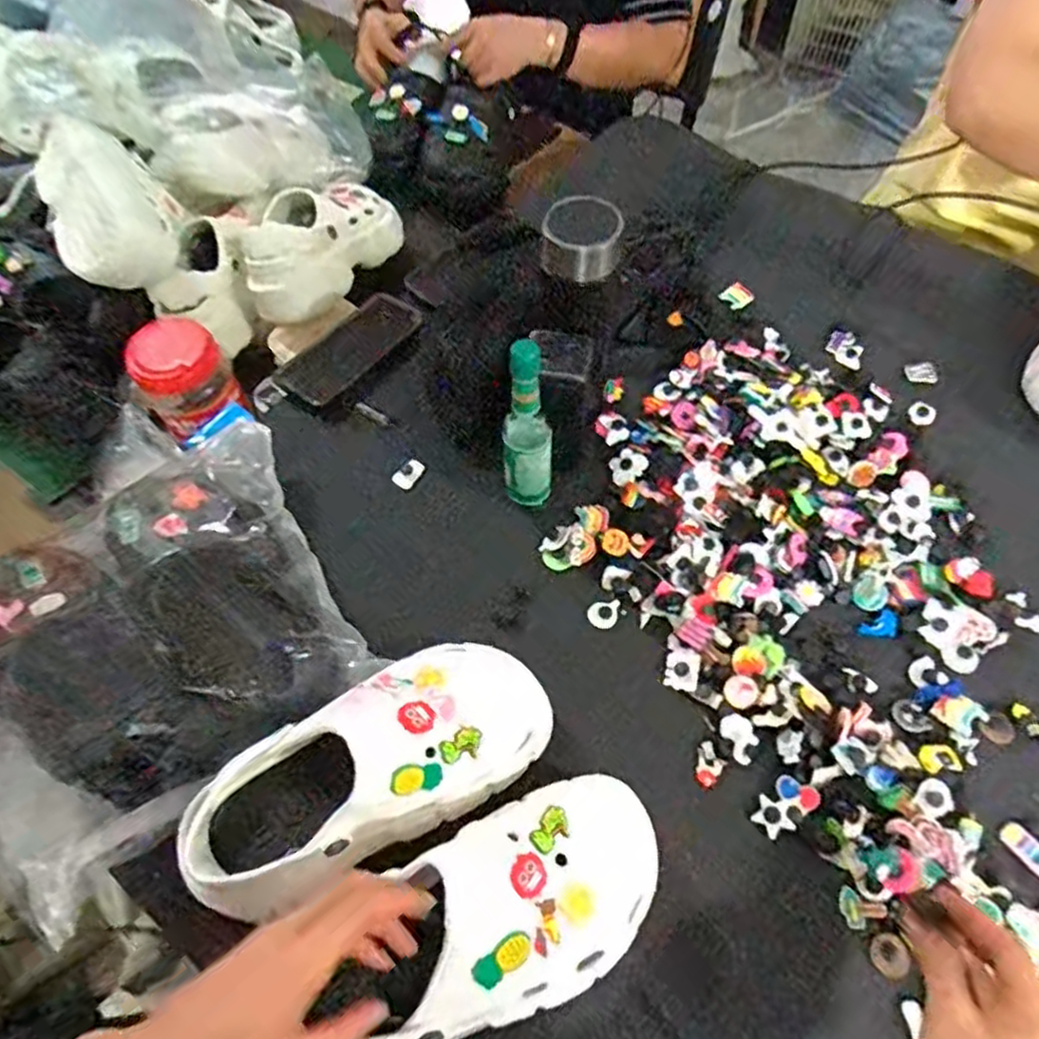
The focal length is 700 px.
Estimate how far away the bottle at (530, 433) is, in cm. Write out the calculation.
Edge pixels: (527, 337), (527, 507)
Physical size ≈ 13.5 cm
Size in pixels = 507 − 337 = 170 px
Depth = focal length × physical size / size in pixels = 700 × 13.5 / 170 = 55.6 cm
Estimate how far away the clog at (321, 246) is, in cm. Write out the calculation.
Edge pixels: (239, 243), (403, 243)
Physical size ≈ 19.7 cm
Size in pixels = 403 − 239 = 164 px
Depth = focal length × physical size / size in pixels = 700 × 19.7 / 164 = 84.1 cm
